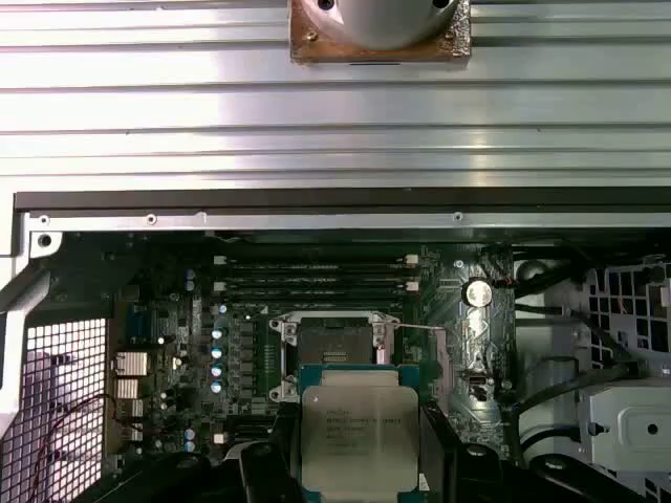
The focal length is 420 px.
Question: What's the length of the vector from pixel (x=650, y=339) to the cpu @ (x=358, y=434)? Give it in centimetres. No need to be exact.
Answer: 23cm

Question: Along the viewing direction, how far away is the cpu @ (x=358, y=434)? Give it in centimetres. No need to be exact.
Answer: 15cm

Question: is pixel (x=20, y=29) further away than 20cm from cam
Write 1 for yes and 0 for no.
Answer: 1

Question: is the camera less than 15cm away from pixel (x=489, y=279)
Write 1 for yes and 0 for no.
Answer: 0

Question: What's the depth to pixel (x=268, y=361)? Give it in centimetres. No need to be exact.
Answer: 33cm

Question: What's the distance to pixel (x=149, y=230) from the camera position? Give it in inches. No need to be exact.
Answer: 7in

